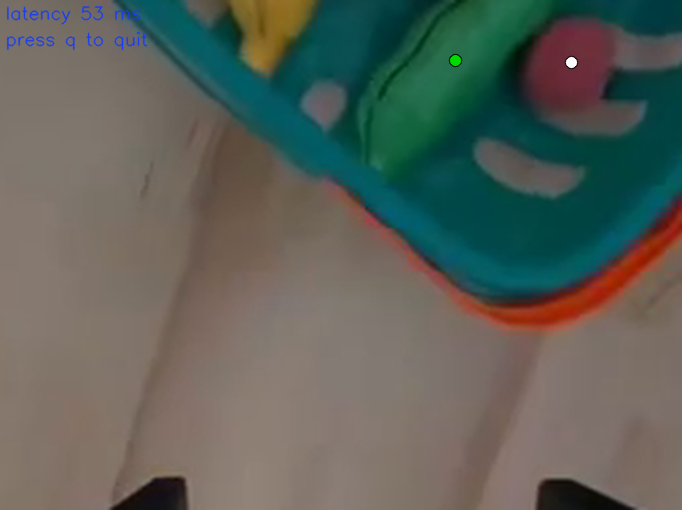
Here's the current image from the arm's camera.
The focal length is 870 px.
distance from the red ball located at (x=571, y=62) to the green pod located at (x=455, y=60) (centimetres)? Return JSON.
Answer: {"result_cm": 3.9}
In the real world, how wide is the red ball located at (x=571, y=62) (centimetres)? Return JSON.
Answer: {"result_cm": 3.0}
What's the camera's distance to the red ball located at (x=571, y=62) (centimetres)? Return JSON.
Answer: {"result_cm": 28.9}
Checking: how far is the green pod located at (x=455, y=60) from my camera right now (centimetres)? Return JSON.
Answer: {"result_cm": 28.6}
